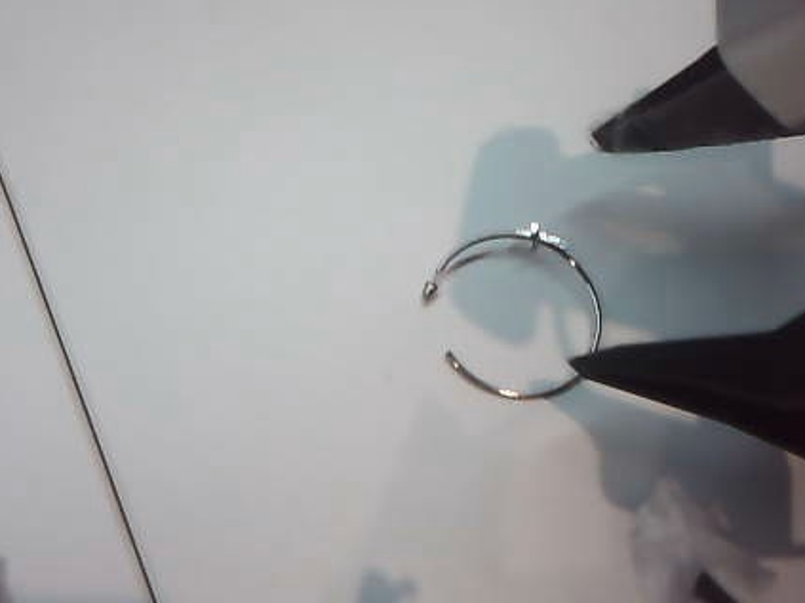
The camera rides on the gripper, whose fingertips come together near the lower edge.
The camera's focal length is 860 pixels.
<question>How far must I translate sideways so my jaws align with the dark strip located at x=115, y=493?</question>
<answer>2.8 inches to the left</answer>
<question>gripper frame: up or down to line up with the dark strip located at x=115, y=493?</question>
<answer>down</answer>
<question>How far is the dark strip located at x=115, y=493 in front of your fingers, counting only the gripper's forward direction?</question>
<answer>4.1 inches</answer>
